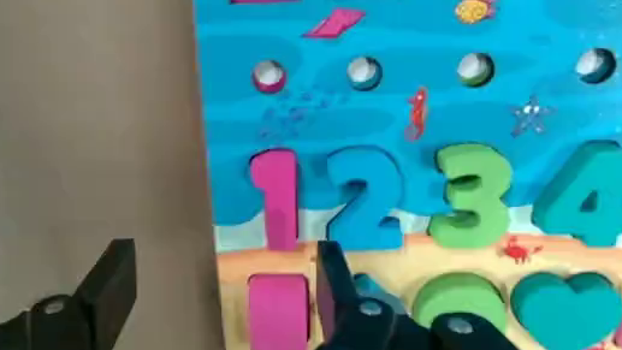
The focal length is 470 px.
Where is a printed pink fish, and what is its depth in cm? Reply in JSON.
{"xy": [342, 19], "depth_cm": 14.3}
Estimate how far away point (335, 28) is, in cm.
14.3
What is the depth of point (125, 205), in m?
0.185
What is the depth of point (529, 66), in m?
0.141
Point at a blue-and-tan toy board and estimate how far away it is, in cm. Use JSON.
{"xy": [416, 70], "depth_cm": 14.5}
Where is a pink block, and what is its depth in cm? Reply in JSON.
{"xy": [278, 296], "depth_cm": 17.0}
